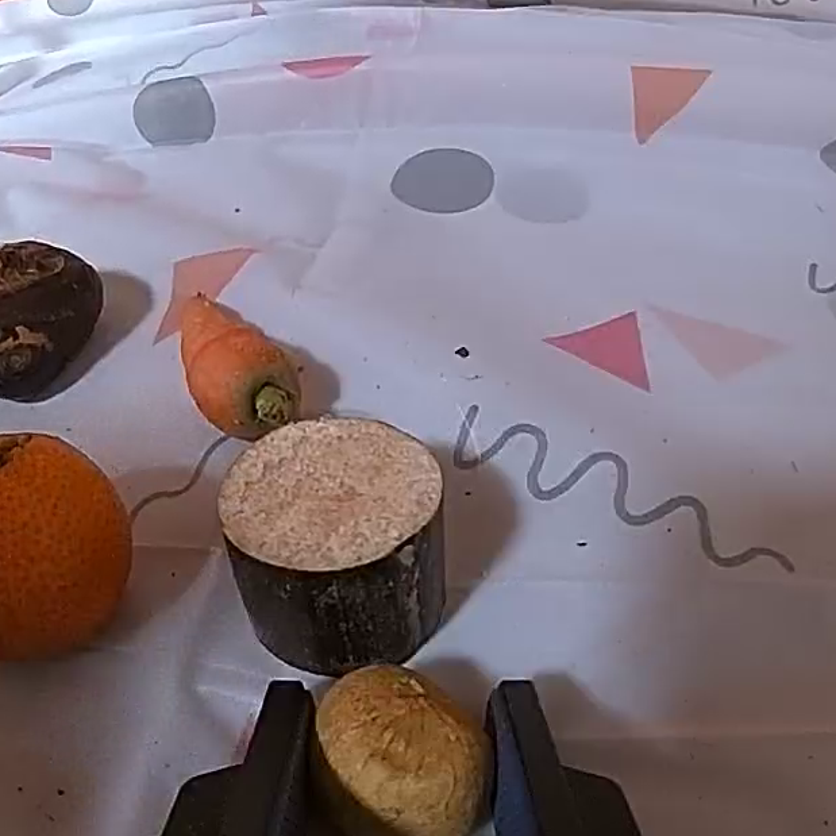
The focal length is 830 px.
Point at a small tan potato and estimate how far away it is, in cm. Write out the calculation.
Location: (397, 758)
Opposite edges: (314, 759), (489, 759)
Size in the image = 489 − 314 = 175 px
Physical size ≈ 2.3 cm
Depth = focal length × physical size / size in the image = 830 × 2.3 / 175 = 10.9 cm
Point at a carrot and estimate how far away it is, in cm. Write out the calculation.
Location: (247, 386)
Opposite edges: (198, 411), (262, 333)
Size in the image = √((262 − 198)² + (411 − 333)²) = 101 px
Physical size ≈ 2.1 cm
Depth = focal length × physical size / size in the image = 830 × 2.1 / 101 = 17.3 cm
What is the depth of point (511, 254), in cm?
21.2
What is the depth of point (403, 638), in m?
0.13
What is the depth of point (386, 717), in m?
0.10
